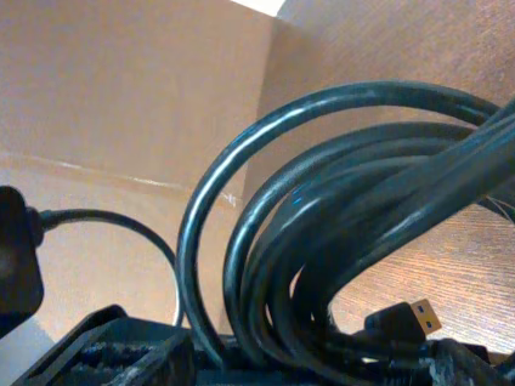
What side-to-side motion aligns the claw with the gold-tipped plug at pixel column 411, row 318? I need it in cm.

The left/right displacement of the gold-tipped plug at pixel column 411, row 318 relative to the tool tip is 3.1 centimeters right.

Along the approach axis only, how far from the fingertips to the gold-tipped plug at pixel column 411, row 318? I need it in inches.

The approach-axis offset between the TCP and the gold-tipped plug at pixel column 411, row 318 is 1.4 inches.

